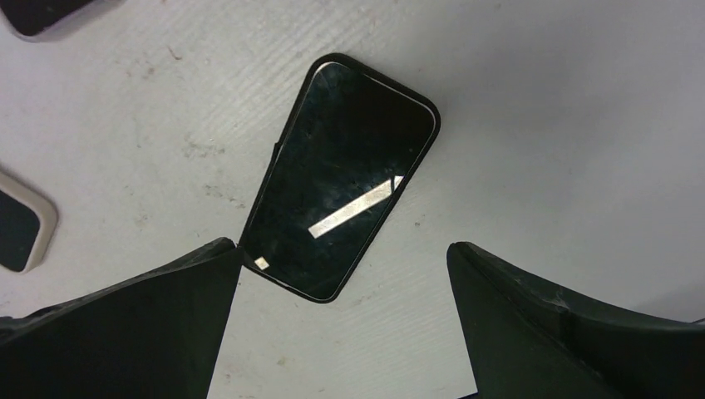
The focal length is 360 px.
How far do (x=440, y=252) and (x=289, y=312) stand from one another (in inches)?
4.78

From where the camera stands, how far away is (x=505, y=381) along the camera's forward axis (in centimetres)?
9.4

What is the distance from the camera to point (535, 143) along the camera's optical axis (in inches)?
7.77

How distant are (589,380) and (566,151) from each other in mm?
165

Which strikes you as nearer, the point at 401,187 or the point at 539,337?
the point at 539,337

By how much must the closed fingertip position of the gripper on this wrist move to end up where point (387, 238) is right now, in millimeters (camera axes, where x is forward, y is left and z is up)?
(85, -28, -8)

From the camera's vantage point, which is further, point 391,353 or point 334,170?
point 391,353

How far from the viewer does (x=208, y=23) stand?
195 mm

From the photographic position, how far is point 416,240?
9.12 inches

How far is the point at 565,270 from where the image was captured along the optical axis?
226 millimetres

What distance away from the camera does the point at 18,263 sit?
27.2cm

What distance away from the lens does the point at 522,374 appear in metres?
0.09

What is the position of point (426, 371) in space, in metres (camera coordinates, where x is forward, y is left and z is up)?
(0.276, -0.059, -0.132)

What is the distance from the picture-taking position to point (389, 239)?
23.4 centimetres

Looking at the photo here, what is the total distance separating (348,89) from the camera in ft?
0.62

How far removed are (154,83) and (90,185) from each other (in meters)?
0.10

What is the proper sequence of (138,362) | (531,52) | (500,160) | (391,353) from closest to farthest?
(138,362) < (531,52) < (500,160) < (391,353)

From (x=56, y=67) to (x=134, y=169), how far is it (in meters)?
0.07

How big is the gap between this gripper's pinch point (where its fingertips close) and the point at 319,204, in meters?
0.07

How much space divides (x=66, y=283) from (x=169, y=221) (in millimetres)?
124

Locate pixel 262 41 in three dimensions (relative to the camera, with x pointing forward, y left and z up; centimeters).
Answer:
(19.5, 4.7, 8.6)

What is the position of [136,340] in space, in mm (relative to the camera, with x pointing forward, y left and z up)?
(76, 45, -30)

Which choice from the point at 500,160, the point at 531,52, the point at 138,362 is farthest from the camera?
the point at 500,160

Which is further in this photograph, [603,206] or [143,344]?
[603,206]

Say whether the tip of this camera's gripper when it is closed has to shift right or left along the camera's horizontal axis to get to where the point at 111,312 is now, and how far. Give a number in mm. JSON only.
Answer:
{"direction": "left", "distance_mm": 44}

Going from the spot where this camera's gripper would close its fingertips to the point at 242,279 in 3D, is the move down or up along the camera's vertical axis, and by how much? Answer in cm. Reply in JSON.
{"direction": "down", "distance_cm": 4.1}

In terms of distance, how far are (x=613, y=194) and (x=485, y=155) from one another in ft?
0.25
